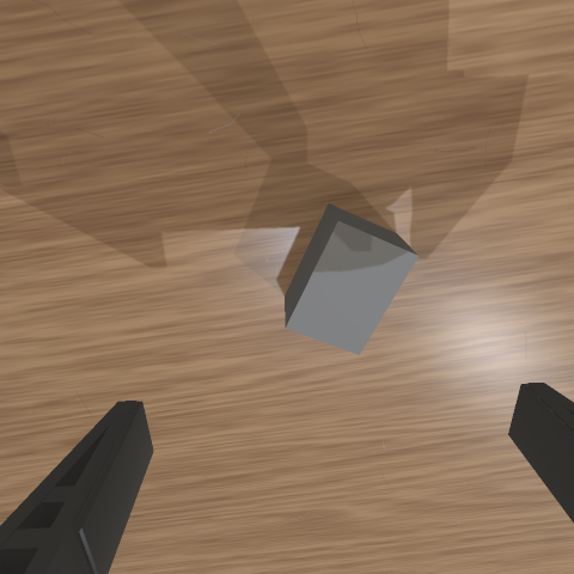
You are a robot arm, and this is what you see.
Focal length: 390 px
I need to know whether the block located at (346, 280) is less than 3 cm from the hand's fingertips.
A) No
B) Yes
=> A) No
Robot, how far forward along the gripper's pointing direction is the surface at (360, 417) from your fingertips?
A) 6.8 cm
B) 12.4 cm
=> A) 6.8 cm
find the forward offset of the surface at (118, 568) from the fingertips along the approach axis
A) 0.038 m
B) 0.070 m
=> B) 0.070 m
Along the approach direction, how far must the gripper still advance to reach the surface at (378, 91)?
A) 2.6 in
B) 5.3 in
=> A) 2.6 in
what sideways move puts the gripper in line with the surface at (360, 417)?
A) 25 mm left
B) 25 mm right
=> B) 25 mm right
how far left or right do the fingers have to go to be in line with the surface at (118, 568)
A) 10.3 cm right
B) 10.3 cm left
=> B) 10.3 cm left
